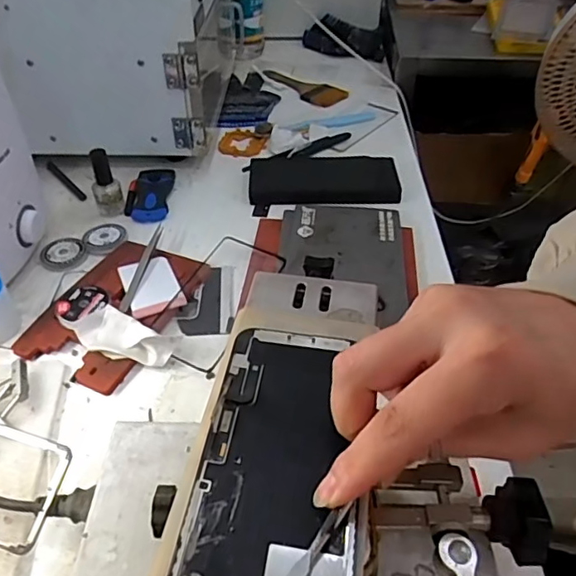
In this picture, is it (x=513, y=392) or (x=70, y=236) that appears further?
(x=70, y=236)

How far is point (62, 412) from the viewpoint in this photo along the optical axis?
0.437 metres

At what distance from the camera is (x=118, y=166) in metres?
0.690

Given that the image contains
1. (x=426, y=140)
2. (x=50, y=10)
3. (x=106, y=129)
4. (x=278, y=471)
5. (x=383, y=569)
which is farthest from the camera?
(x=426, y=140)

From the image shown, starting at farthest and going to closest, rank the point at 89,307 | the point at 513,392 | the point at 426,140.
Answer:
the point at 426,140 > the point at 89,307 > the point at 513,392

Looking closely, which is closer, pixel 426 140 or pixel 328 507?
pixel 328 507

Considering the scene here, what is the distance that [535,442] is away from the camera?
0.225m

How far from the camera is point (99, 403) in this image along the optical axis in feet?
1.460

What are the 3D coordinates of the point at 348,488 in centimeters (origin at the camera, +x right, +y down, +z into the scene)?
(2.3, 7.8, 21.8)

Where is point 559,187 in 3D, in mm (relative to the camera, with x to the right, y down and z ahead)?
(465, -173, 954)

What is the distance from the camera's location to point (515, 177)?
93.9 cm

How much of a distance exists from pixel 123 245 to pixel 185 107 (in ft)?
0.602

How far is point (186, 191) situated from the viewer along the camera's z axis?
660 mm

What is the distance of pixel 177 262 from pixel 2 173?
0.180 metres

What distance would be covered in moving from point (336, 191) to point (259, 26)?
1.545ft

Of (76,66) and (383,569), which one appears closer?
(383,569)

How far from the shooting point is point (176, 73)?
60.4cm

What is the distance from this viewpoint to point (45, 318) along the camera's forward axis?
49.7 centimetres

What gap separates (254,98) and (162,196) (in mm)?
284

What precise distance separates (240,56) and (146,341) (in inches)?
26.13

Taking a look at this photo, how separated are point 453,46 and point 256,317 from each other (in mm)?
718

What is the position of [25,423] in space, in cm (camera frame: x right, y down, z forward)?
(-20.4, 10.5, 42.2)

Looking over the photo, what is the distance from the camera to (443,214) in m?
1.032
